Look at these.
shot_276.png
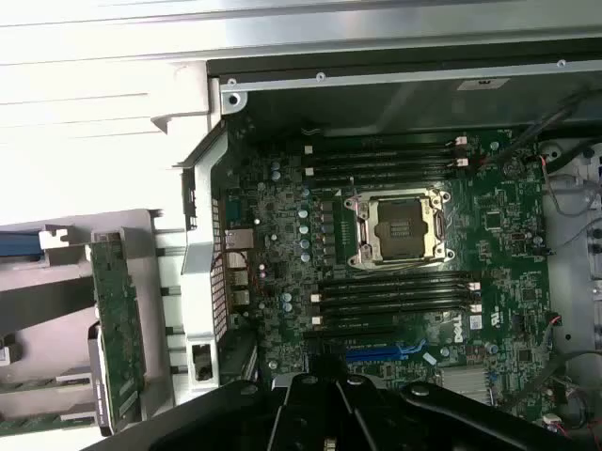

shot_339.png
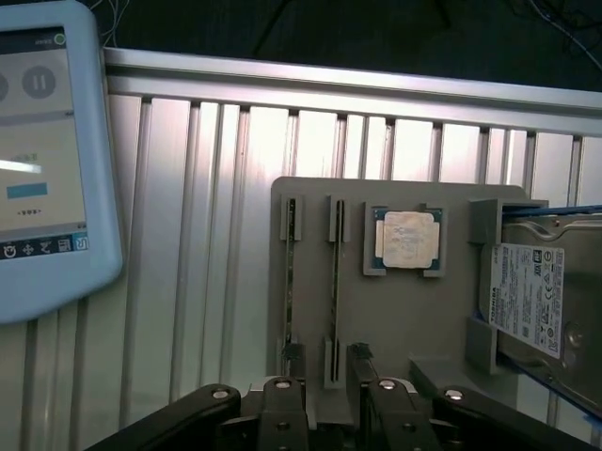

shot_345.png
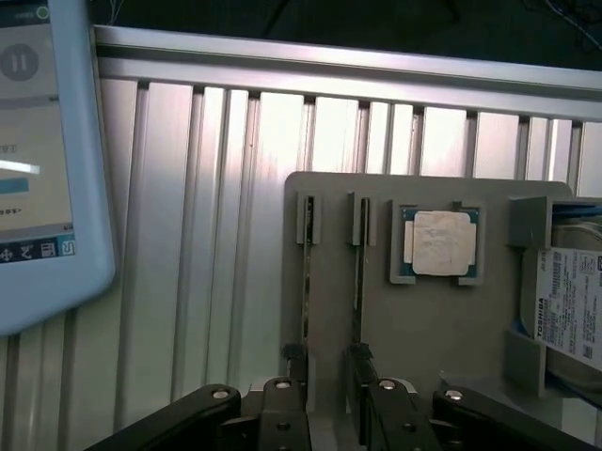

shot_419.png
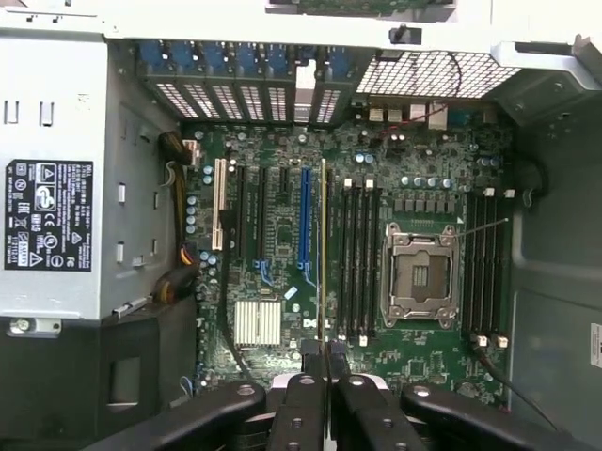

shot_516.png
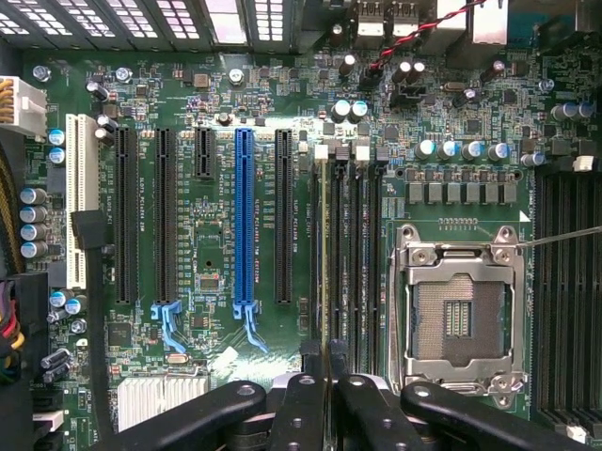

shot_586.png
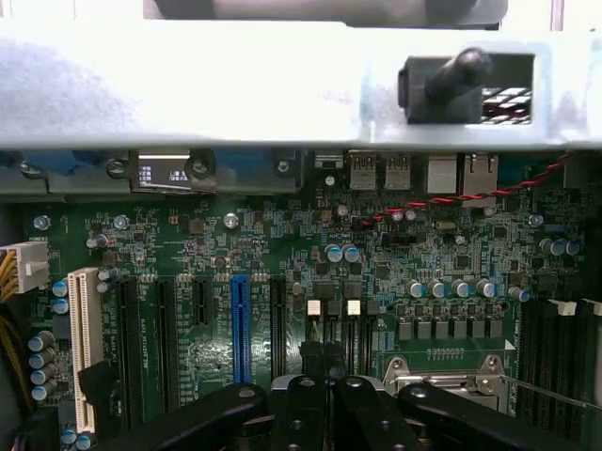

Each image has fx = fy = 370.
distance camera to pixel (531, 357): 213 mm
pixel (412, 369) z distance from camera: 212 mm
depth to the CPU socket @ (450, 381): 209 mm
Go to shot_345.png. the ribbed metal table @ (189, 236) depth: 265 mm
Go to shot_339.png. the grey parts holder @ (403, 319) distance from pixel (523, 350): 86 mm
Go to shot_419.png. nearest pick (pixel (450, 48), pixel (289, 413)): Pixel (289, 413)
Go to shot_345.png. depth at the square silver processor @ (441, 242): 248 mm
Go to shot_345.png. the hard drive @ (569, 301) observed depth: 211 mm
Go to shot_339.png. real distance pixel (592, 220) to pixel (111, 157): 305 mm
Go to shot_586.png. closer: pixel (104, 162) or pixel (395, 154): Pixel (104, 162)
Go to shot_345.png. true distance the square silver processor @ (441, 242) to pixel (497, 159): 81 mm
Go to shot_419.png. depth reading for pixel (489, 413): 90 mm
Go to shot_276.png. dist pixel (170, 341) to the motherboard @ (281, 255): 143 mm
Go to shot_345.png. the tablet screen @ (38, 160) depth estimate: 230 mm
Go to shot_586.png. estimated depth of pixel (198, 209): 200 mm
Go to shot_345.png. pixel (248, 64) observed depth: 266 mm
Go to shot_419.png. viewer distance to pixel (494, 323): 364 mm
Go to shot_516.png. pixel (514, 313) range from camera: 204 mm
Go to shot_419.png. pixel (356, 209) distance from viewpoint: 362 mm
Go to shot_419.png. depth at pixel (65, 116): 213 mm
